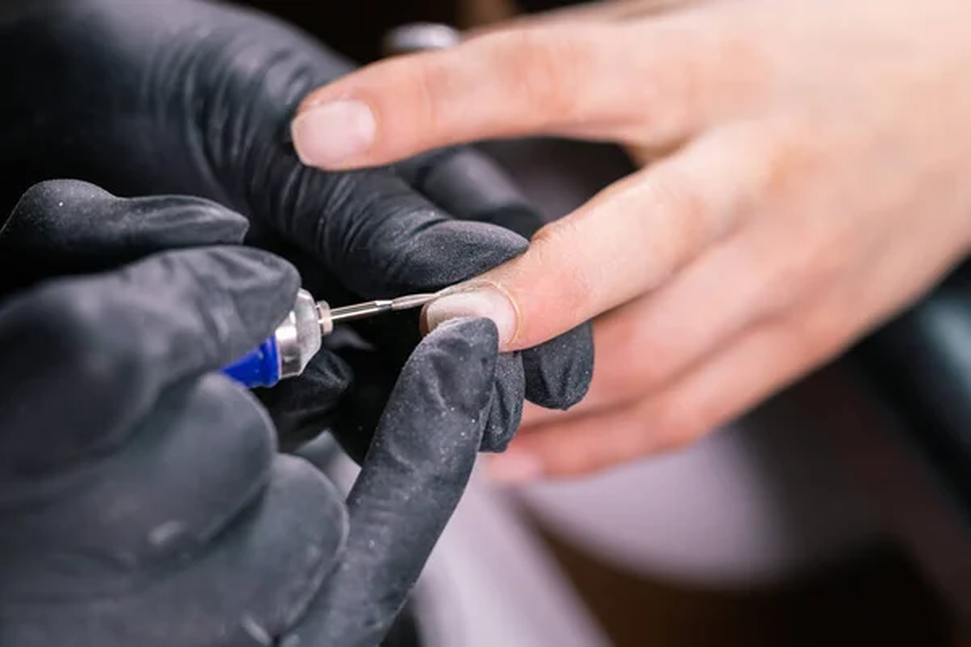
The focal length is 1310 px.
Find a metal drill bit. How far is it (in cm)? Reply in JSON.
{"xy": [379, 308], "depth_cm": 19.2}
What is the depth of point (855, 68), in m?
0.269
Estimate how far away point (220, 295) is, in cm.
16.6
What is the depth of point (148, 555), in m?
0.161
